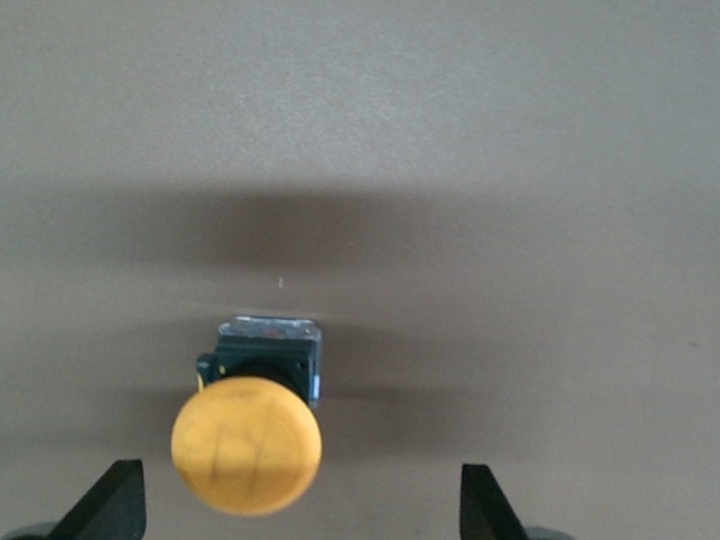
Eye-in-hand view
> Which one is farther, camera-wise: the yellow button at x=244, y=444 or the surface at x=631, y=142?
1) the yellow button at x=244, y=444
2) the surface at x=631, y=142
2)
> distance from camera to the surface at x=621, y=390?
1) 43.5 cm
2) 22.6 cm
3) 83.8 cm
2)
> Work out how far the surface at x=546, y=440 is from the camera's viewpoint.
1) 22.8 cm
2) 47.3 cm
1)
> If I'm looking through this camera, how far away is the surface at x=465, y=450?
1) 84.6 cm
2) 43.7 cm
3) 22.6 cm
4) 11.7 cm
3)
> What's the z-distance of the surface at x=371, y=311 from the camera?
1) 11.2 cm
2) 5.9 cm
3) 21.2 cm
4) 3.1 cm
3)
